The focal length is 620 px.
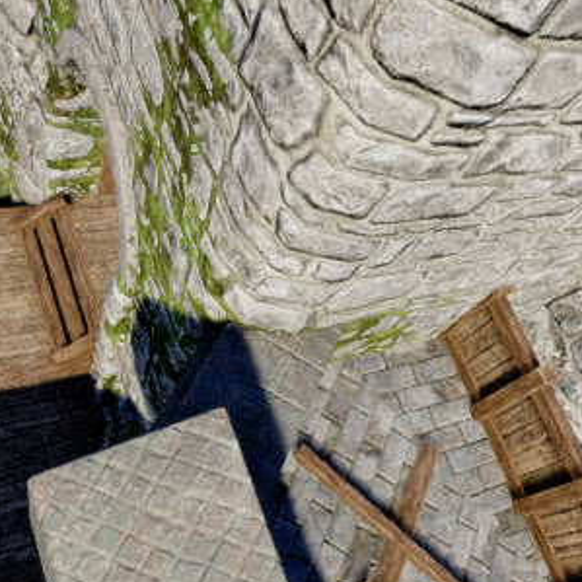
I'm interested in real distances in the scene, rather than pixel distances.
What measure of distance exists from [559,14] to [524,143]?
106cm

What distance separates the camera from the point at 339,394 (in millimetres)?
6791

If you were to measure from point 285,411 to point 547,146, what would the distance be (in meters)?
2.82

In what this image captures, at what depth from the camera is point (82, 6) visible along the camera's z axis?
25.0 feet

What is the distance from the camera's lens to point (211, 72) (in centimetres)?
485

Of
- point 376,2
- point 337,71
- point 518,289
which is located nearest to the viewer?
point 376,2

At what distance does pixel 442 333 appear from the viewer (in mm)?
7544

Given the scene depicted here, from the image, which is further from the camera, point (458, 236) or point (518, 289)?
point (518, 289)

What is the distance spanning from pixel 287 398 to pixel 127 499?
1.89 meters

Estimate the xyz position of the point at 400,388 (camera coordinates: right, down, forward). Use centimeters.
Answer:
(127, 116, 711)

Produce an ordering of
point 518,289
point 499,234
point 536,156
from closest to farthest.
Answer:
1. point 536,156
2. point 499,234
3. point 518,289

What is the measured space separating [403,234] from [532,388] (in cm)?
285

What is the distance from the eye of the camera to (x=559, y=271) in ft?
23.0

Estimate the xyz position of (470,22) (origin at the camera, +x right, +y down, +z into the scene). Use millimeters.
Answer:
(832, -1206, 3090)

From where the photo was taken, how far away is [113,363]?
913 centimetres

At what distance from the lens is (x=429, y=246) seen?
4999mm

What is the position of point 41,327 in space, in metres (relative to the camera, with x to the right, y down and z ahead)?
(-3.97, 0.66, 10.10)

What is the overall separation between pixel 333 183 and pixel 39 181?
8.24 m

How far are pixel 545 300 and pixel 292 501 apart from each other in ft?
14.2

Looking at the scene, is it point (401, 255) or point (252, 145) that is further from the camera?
point (401, 255)

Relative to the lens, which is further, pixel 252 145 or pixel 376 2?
pixel 252 145

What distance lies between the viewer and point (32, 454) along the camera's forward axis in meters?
9.03

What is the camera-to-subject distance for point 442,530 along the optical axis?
6352 millimetres
